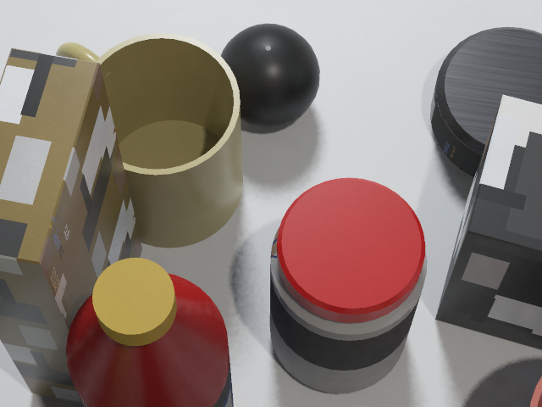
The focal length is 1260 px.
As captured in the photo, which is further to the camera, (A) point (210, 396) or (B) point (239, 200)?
(B) point (239, 200)

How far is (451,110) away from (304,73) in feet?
0.267

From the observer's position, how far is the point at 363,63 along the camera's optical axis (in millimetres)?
726

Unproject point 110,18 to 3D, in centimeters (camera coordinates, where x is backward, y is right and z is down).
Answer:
(-73.8, -9.4, -10.9)

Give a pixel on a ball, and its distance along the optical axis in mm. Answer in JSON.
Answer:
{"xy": [273, 74], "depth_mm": 661}

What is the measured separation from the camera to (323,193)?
561mm

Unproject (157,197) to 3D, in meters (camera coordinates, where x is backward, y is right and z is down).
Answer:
(-0.618, -0.056, -0.003)

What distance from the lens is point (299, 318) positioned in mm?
559

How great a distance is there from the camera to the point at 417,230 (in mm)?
553

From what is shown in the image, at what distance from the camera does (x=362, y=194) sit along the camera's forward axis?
1.839 ft

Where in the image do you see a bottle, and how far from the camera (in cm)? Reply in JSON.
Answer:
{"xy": [148, 342], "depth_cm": 46.4}

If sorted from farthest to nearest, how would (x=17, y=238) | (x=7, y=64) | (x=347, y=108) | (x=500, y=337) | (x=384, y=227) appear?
(x=347, y=108) → (x=500, y=337) → (x=384, y=227) → (x=7, y=64) → (x=17, y=238)

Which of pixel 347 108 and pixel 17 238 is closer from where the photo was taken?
pixel 17 238

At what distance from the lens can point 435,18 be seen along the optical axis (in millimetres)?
739

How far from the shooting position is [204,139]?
0.700 meters

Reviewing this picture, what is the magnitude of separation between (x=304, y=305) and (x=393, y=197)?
62 mm

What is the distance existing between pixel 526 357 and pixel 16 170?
0.985 feet

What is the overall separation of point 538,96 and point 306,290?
20.9 centimetres

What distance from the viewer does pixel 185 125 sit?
703mm
